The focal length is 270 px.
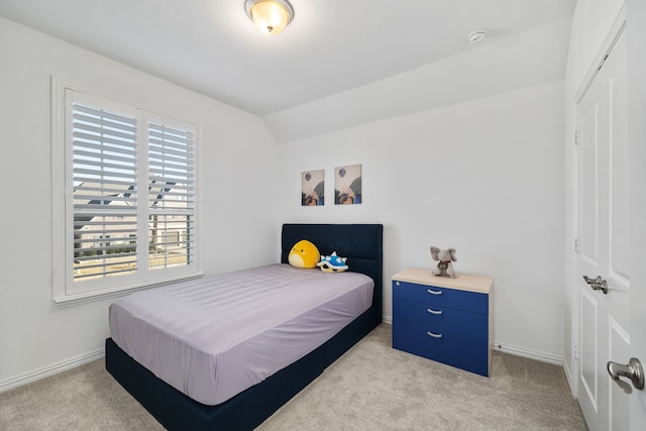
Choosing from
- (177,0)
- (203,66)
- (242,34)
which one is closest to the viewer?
(177,0)

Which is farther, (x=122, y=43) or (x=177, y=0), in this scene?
(x=122, y=43)

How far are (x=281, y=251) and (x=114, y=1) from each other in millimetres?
3147

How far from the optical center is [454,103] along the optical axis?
273 cm

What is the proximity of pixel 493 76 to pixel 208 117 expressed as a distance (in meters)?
3.03

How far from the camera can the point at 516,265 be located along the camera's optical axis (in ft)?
7.95

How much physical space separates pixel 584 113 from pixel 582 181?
0.41 m

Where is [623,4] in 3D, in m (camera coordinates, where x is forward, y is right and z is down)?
(1.02, 1.15, -0.81)

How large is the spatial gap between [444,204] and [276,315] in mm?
2033

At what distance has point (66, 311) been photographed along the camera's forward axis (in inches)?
87.9

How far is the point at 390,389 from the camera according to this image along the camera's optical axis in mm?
1936

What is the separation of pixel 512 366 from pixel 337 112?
3.09 meters

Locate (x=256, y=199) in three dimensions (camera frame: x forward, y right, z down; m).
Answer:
(3.85, -0.96, -0.23)

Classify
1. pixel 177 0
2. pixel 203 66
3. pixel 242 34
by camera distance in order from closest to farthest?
pixel 177 0 → pixel 242 34 → pixel 203 66

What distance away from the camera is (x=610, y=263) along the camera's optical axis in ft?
4.06

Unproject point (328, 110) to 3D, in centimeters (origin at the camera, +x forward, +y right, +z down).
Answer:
(332, 7, -131)

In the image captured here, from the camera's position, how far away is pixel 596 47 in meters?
1.40

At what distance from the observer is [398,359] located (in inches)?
92.4

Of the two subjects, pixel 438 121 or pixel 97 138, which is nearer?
pixel 97 138

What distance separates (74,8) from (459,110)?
3.26 metres

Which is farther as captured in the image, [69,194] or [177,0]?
[69,194]

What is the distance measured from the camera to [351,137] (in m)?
3.44

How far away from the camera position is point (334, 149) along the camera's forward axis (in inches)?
141
